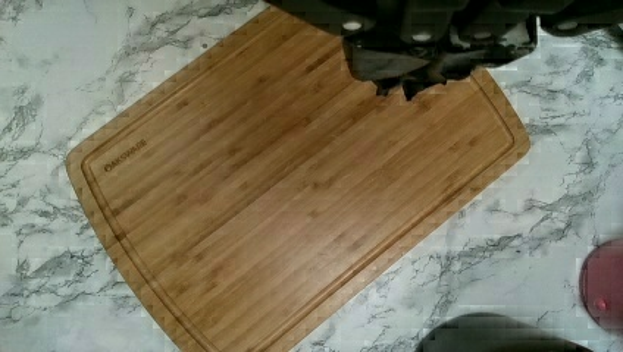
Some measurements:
What's the length of the vector from the bamboo cutting board seen at [294, 182] to pixel [74, 272], in mm? Leave out the unit.
242

Estimate the distance from the camera to the bamboo cutting board seen at [294, 182]. [mm] Leave out the unit.
463

Report the depth value at pixel [600, 324]. [mm] Leave out the unit.
447

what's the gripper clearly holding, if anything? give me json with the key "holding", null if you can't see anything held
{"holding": null}

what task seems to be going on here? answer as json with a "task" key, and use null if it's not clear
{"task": null}

How far is pixel [476, 291] from where the picture was taken, in mm? Leave out the unit.
461

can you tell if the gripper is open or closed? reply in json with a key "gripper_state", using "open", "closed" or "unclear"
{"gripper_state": "unclear"}

